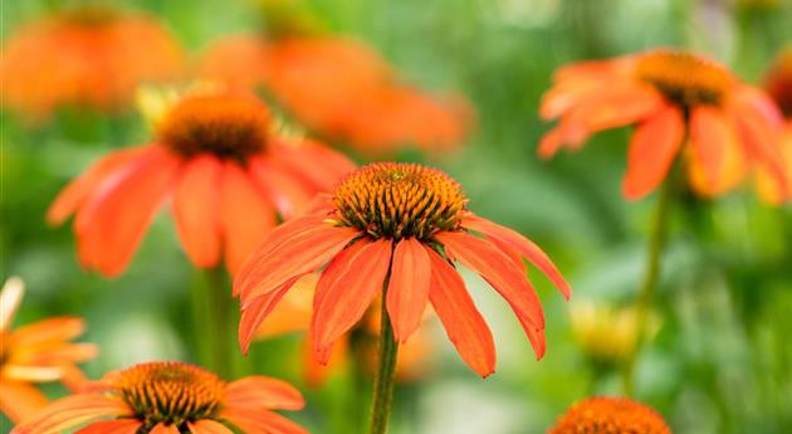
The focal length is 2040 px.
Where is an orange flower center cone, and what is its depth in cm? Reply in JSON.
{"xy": [400, 201], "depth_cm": 50.2}
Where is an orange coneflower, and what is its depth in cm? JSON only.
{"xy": [400, 255], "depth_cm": 48.5}
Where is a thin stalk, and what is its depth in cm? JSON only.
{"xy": [650, 274], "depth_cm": 60.8}
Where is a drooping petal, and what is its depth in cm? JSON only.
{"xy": [460, 316], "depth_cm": 47.2}
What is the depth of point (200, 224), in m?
0.592
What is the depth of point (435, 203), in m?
0.512
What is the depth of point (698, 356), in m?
0.795
